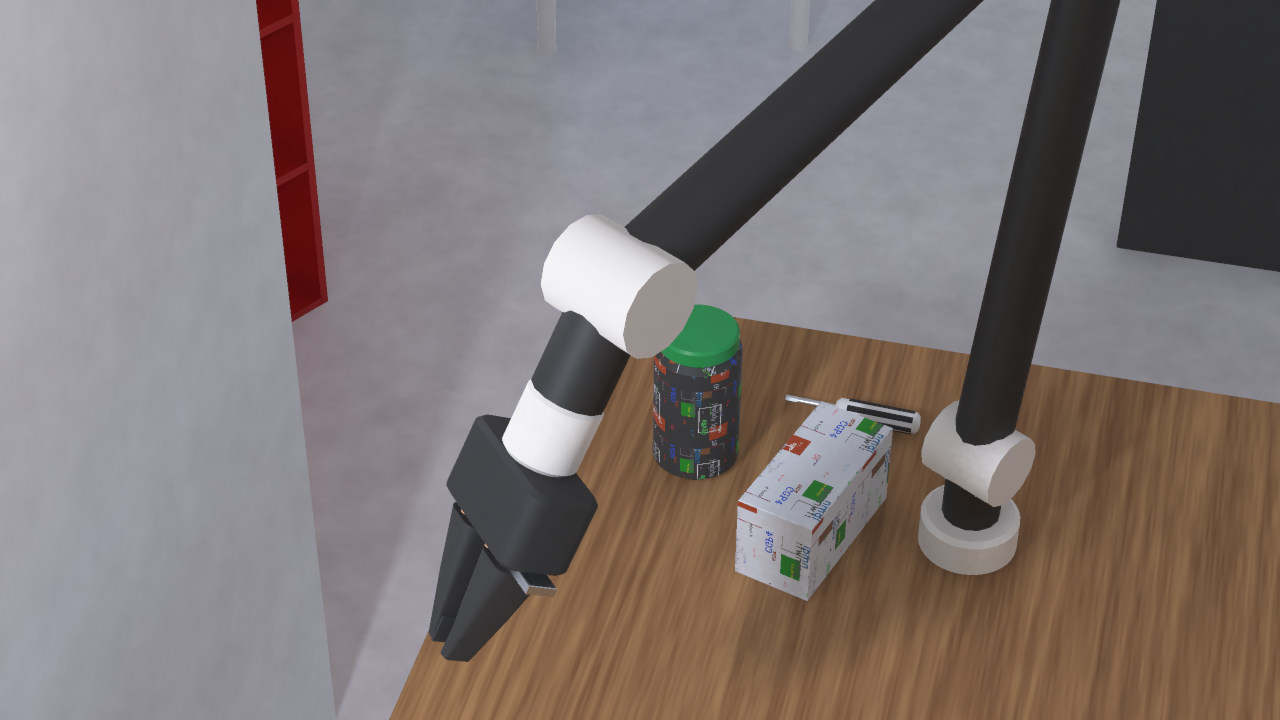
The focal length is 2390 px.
Prompt: From the camera, how far is the screwdriver seen at [873, 412]?
Response: Approx. 1.94 meters.

Prompt: What's the distance to the box seen at [812, 500] from the camera position?
Response: Approx. 1.77 meters.

Prompt: dist the point at [434, 354] to the box seen at [812, 500]?
Response: Approx. 1.33 meters.

Prompt: Please identify which of the point at [35, 232] and the point at [1174, 404] is nearest the camera.
Response: The point at [35, 232].

